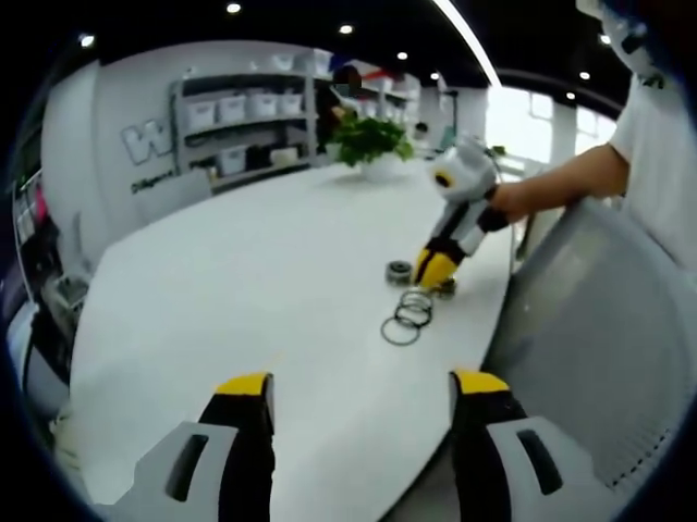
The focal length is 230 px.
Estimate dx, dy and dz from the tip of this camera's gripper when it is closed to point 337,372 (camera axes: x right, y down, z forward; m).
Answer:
(-0.022, 0.045, 0.095)

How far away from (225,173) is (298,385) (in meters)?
2.417

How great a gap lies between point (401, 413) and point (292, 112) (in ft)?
8.649

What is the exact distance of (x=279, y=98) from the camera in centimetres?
182.2

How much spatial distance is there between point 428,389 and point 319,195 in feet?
2.351

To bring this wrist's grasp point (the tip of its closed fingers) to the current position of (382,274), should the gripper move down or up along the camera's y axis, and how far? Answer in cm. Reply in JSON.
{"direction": "up", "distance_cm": 4.7}

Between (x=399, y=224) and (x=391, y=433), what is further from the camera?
(x=399, y=224)

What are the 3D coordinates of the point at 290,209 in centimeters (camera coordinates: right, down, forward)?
(-19.3, -17.1, 64.9)

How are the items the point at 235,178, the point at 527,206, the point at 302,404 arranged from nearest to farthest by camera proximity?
the point at 302,404 → the point at 527,206 → the point at 235,178

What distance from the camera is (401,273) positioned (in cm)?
31.9

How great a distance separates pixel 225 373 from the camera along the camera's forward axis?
0.201 m

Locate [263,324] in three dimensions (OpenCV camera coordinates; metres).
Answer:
(-0.115, 0.072, 0.266)

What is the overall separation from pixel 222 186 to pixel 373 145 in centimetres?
209.1

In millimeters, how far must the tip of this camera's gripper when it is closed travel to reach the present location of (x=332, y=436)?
92

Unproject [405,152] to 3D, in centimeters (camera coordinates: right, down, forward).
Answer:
(20.7, -47.3, 85.8)

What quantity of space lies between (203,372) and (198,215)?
2.407ft

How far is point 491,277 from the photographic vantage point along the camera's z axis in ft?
1.078

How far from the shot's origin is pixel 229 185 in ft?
7.228

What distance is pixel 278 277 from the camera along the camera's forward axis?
1.154 feet

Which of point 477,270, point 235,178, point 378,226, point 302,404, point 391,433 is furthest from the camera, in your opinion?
point 235,178

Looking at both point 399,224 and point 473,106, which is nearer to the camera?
point 399,224

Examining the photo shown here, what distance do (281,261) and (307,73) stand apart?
259.5 cm

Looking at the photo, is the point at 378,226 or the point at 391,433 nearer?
the point at 391,433

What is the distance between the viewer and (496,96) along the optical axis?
10.482 ft

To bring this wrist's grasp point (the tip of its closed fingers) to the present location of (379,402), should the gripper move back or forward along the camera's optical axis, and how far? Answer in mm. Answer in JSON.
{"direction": "forward", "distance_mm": 65}

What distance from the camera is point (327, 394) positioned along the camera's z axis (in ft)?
0.621

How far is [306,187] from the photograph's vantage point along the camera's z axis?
2.925 feet
